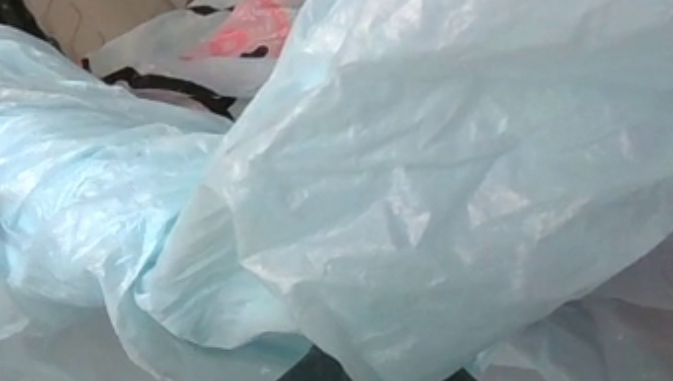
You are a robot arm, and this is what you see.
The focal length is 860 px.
### Estimate depth: the spot at x=630, y=0.
8.3 cm.

### how far is the spot at x=458, y=20 from the spot at x=630, y=0 in real life
1.7 cm.

### Now find how far the spot at x=652, y=36 is from the spot at x=606, y=131.
1.1 cm.

### Judging by depth only, is the spot at x=0, y=139 nearer to the viewer than the spot at x=249, y=164?
No.

### In this picture, how far from the camera is the spot at x=652, y=36?
8.4 cm.

### Distance, the spot at x=385, y=360 to the spot at x=249, y=164?
2.6 cm.

### the depth at the spot at x=385, y=360?
9.3 cm.

### How far does the spot at x=458, y=20 lie from the point of view of this shot?
8.6 cm.

